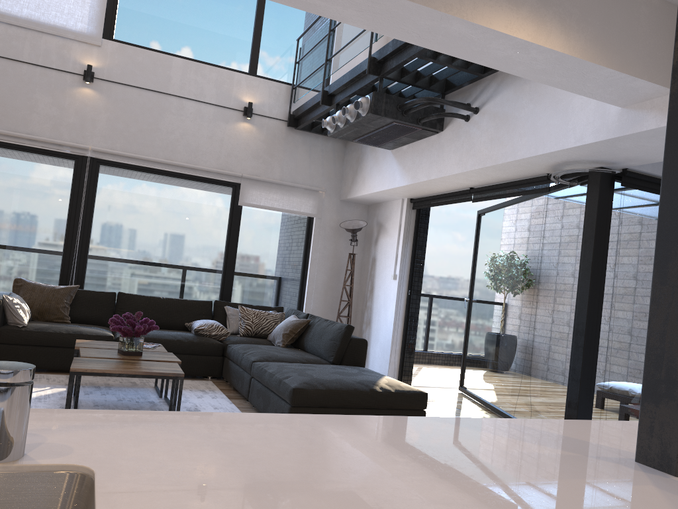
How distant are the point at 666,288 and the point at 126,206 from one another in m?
5.98

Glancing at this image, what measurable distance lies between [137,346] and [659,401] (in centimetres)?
358

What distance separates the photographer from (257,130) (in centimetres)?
684

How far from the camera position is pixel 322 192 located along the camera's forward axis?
7156mm

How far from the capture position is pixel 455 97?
5087 millimetres

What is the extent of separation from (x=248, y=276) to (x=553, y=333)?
3.60 metres

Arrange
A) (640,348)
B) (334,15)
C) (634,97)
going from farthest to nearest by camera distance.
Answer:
(640,348), (634,97), (334,15)

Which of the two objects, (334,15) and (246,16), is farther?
(246,16)

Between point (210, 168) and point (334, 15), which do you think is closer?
point (334, 15)

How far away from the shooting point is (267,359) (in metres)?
4.69

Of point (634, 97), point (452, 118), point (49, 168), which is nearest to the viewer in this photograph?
point (634, 97)

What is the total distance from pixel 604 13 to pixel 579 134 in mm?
947

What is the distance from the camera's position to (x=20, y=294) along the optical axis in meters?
5.34

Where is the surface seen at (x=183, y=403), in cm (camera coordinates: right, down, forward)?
(-116, 104, 436)

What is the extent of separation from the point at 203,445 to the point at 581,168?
370cm

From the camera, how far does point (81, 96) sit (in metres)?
6.11

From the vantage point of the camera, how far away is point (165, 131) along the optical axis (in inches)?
253

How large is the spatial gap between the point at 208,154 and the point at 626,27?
4.70m

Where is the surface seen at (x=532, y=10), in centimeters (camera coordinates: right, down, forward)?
(89, -116, 271)

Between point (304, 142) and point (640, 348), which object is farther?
point (304, 142)

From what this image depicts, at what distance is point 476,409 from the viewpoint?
5.70 metres

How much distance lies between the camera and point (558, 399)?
442cm

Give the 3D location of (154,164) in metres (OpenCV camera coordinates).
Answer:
(-2.01, -1.07, 6.38)
